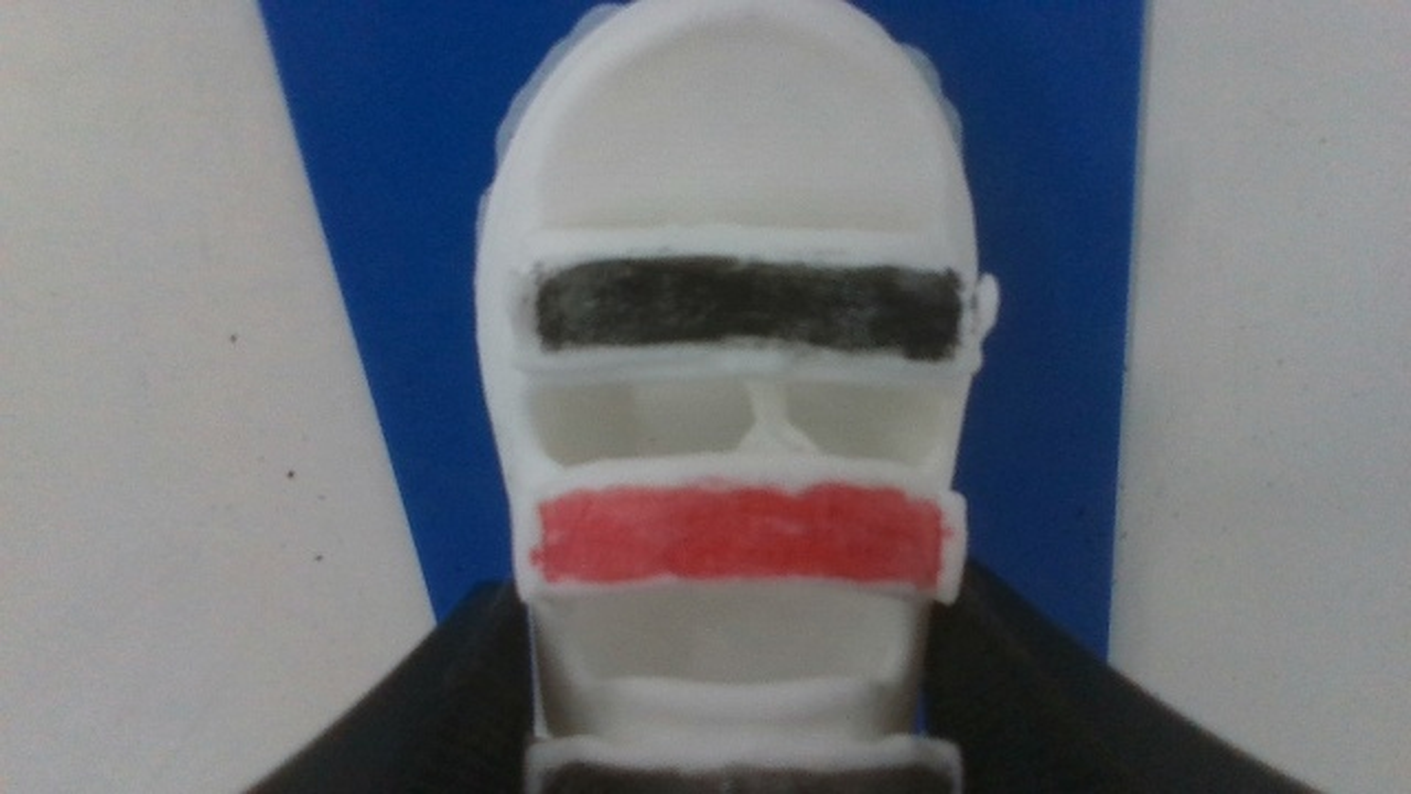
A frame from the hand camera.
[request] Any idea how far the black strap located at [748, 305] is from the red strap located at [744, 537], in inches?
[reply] 0.8in
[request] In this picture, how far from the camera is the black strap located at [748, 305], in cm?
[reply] 9.1cm
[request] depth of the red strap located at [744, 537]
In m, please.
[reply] 0.089m
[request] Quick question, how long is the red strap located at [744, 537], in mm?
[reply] 39mm
